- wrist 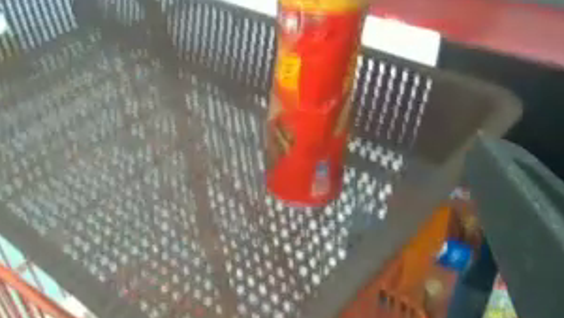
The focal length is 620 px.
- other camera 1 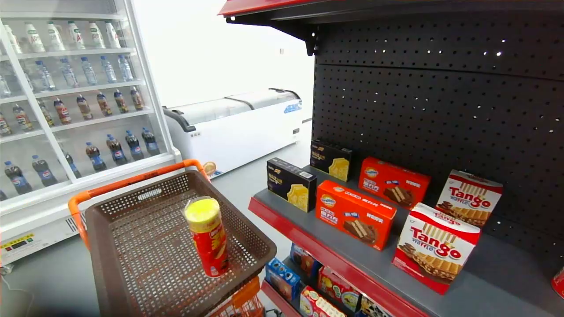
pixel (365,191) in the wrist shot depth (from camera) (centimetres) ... 52.0
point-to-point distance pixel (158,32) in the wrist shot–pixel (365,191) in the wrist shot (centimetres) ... 29.2
